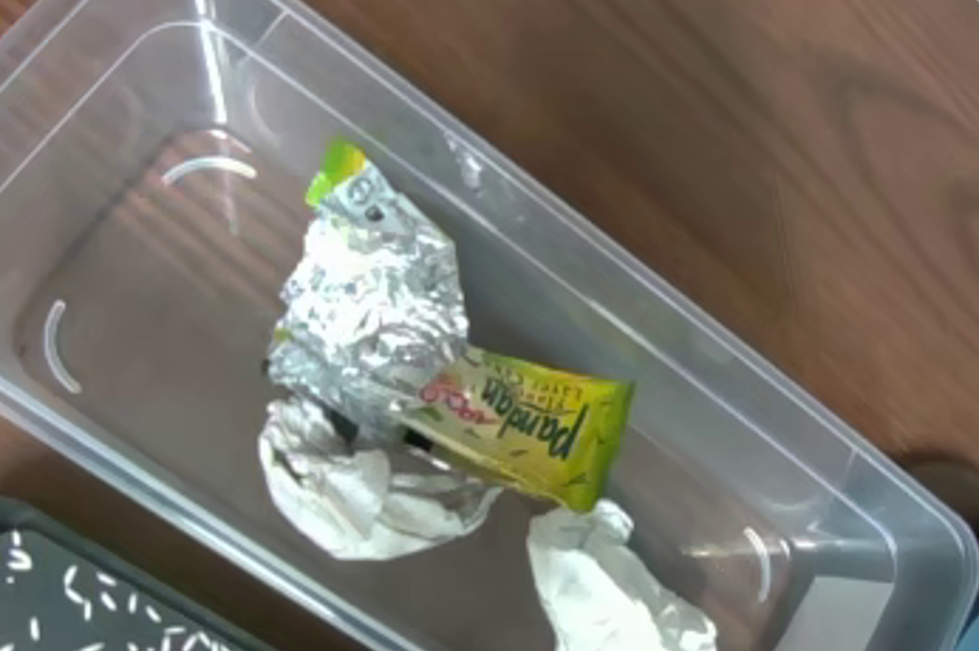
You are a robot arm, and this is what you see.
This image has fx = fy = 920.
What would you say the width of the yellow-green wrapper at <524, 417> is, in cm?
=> 6.8 centimetres
